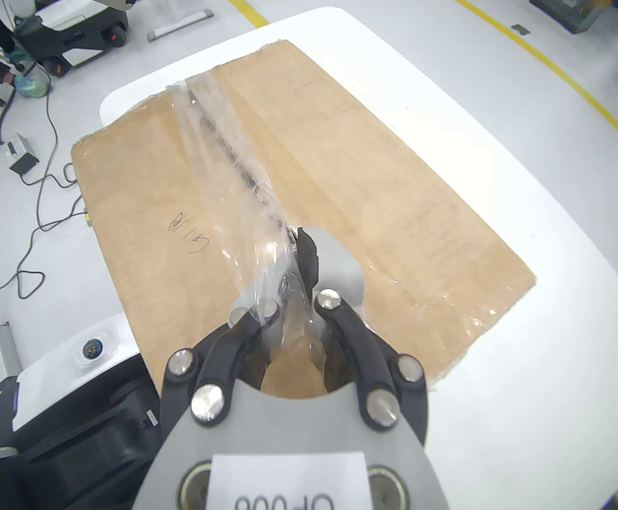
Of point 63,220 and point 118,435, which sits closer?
point 118,435

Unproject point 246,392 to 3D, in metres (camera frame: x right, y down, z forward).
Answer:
(-0.014, 0.039, 0.061)

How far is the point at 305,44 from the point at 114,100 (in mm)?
413

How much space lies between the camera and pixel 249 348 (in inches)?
2.98

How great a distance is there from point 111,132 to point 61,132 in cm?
169.5

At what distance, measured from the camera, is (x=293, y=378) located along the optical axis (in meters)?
0.124

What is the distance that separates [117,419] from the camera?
1.797 ft

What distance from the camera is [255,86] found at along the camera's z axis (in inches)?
8.19

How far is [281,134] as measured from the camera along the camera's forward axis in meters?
0.188

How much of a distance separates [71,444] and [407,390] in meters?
0.793

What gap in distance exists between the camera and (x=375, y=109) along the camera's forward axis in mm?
405

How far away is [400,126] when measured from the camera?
390mm

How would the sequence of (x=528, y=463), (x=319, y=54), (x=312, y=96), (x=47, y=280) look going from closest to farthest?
(x=312, y=96) → (x=528, y=463) → (x=319, y=54) → (x=47, y=280)

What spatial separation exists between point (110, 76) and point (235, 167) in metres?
1.958

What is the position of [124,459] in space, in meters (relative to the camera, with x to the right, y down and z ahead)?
(-0.415, 0.511, 0.506)

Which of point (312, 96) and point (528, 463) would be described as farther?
point (528, 463)

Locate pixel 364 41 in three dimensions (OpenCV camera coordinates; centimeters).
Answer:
(14.1, -43.7, 46.7)

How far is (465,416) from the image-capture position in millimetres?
255

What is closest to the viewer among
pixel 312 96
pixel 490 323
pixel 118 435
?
pixel 490 323

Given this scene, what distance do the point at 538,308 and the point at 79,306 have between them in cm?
139.6

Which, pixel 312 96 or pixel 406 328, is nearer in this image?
pixel 406 328

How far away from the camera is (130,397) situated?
585 millimetres

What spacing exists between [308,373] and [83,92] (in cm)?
210.3
